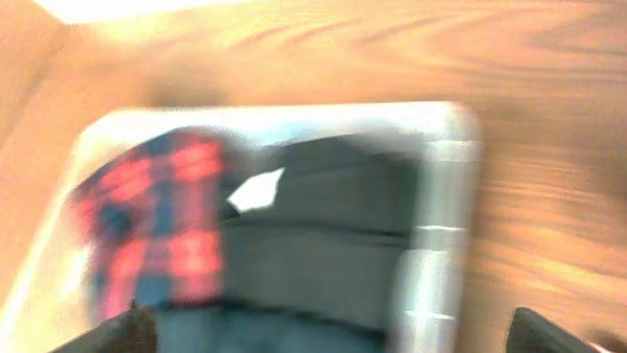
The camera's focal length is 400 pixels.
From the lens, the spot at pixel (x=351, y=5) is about twenty-one inches away.
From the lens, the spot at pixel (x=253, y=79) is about twenty-two inches away.
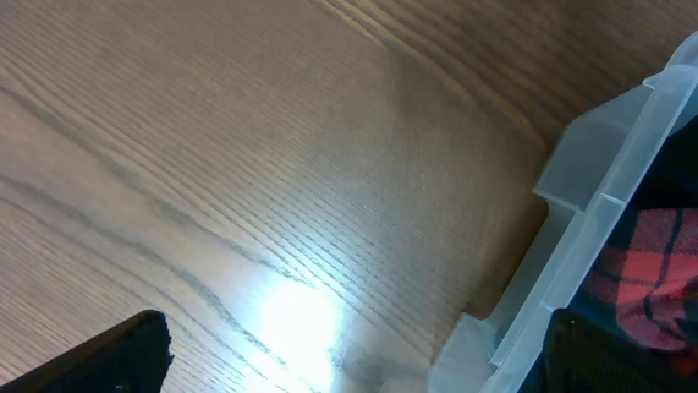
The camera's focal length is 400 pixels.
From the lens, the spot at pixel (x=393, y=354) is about twelve inches away.
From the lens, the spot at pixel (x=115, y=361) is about three inches away.
